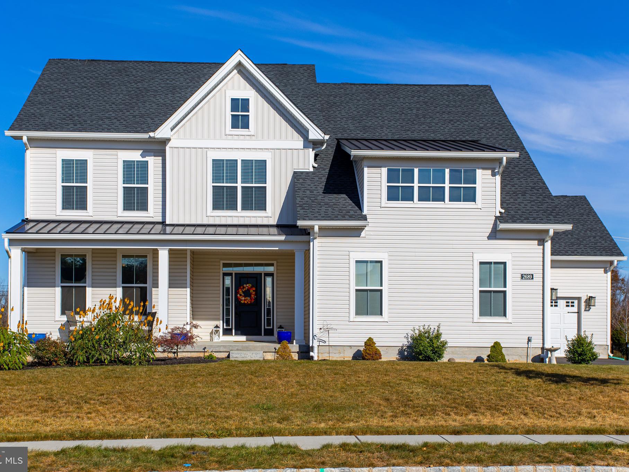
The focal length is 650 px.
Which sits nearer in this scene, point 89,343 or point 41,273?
point 89,343

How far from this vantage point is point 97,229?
19.4 m

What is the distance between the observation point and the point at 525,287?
762 inches

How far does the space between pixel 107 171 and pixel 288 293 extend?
704cm

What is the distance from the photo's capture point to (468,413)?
1223 centimetres

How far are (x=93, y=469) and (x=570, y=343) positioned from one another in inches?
636

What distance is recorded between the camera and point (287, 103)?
2057 centimetres

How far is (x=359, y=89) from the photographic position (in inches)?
1001

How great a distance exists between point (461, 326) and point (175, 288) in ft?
29.1

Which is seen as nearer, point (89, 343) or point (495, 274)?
point (89, 343)

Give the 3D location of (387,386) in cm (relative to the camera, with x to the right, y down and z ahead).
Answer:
(157, 322, 1392)

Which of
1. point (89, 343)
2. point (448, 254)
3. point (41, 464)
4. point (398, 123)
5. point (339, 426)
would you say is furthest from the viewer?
point (398, 123)

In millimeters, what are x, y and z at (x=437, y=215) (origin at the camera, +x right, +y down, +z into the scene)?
(3656, -606, 19385)

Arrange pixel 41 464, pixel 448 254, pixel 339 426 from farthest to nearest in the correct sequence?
1. pixel 448 254
2. pixel 339 426
3. pixel 41 464

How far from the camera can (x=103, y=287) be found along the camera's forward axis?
812 inches

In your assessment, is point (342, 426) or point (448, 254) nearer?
point (342, 426)

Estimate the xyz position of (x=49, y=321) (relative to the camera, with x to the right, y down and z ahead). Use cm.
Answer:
(-830, 269, 2030)

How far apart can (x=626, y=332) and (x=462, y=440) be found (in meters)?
25.6

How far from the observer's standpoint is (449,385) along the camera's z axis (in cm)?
1413

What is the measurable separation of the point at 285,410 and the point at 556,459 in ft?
16.4

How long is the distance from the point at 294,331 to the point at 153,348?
5.34 metres

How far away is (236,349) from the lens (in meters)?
18.8

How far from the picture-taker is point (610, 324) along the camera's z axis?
2387 cm
